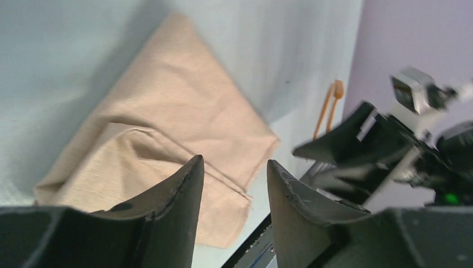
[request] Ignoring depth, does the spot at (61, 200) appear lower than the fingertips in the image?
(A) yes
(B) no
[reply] A
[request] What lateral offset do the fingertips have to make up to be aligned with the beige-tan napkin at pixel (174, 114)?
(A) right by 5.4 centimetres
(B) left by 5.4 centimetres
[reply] B
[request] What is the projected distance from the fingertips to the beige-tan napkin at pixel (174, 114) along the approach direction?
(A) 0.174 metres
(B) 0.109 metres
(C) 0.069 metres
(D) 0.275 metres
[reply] C
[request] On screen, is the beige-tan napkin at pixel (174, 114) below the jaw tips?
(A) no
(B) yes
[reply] A
